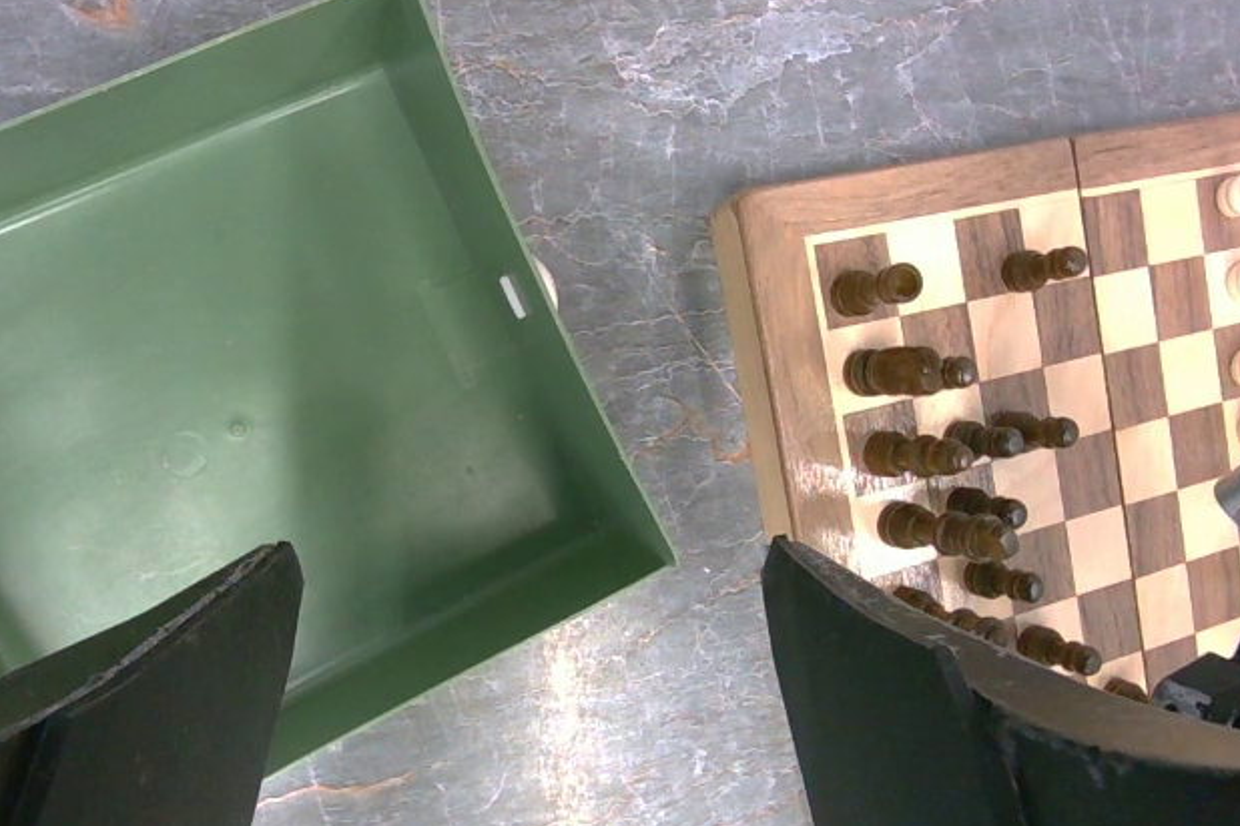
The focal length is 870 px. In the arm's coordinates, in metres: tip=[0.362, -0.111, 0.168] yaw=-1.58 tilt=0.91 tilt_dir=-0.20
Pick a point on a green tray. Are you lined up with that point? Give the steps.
Green tray: at (135, 343)
Going straight down, the gripper lands at: (425, 510)
Error right in the image ~ -0.093 m
Error up in the image ~ 0.054 m
Image right, in the arm's axes = (cos(yaw), sin(yaw)) = (cos(-1.58), sin(-1.58)) = (-0.009, -1.000)
Image up, in the arm's axes = (-sin(yaw), cos(yaw)) = (1.000, -0.009)
Move = error right * image right + error up * image up = -0.093 * (-0.009, -1.000) + 0.054 * (1.000, -0.009) = (0.055, 0.093) m
Target = tip + move = (0.362, -0.111) + (0.055, 0.093) = (0.417, -0.018) m
Length of the move = sqrt(0.055**2 + 0.093**2) = 0.108 m
Lined up (within 0.02 m)? 0.108 >= 0.02, so no
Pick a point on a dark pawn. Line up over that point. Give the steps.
Dark pawn: at (968, 498)
Going straight down, the gripper lands at: (425, 510)
Error right in the image ~ 0.196 m
Error up in the image ~ 0.004 m
Image right, in the arm's axes = (cos(yaw), sin(yaw)) = (cos(-1.58), sin(-1.58)) = (-0.009, -1.000)
Image up, in the arm's axes = (-sin(yaw), cos(yaw)) = (1.000, -0.009)
Move = error right * image right + error up * image up = 0.196 * (-0.009, -1.000) + 0.004 * (1.000, -0.009) = (0.002, -0.196) m
Target = tip + move = (0.362, -0.111) + (0.002, -0.196) = (0.364, -0.307) m
Length of the move = sqrt(0.002**2 + (-0.196)**2) = 0.196 m
Lined up before the move (within 0.02 m)? 0.196 >= 0.02, so no
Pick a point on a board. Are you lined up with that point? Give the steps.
Board: at (1138, 554)
Going straight down, the gripper lands at: (425, 510)
Error right in the image ~ 0.283 m
Error up in the image ~ -0.020 m
Image right, in the arm's axes = (cos(yaw), sin(yaw)) = (cos(-1.58), sin(-1.58)) = (-0.009, -1.000)
Image up, in the arm's axes = (-sin(yaw), cos(yaw)) = (1.000, -0.009)
Move = error right * image right + error up * image up = 0.283 * (-0.009, -1.000) + (-0.020) * (1.000, -0.009) = (-0.023, -0.283) m
Target = tip + move = (0.362, -0.111) + (-0.023, -0.283) = (0.339, -0.394) m
Length of the move = sqrt((-0.023)**2 + (-0.283)**2) = 0.284 m
Lined up (within 0.02 m)? 0.284 >= 0.02, so no
